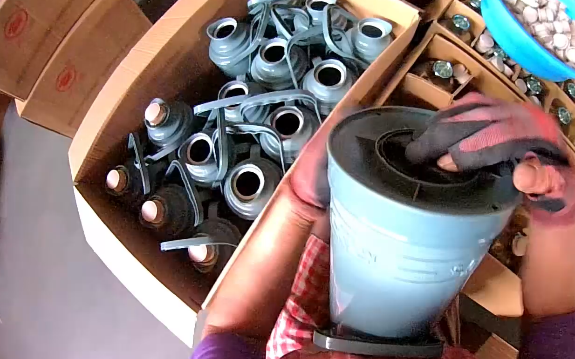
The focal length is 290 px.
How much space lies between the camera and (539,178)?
0.119 m

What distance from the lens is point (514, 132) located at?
13.3 centimetres

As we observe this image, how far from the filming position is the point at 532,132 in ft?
0.420

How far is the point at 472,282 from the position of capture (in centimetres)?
53.2

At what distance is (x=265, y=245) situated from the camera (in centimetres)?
30.0

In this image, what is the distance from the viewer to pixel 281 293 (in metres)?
0.308

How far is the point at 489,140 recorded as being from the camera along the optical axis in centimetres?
13.9

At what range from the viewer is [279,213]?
305 mm
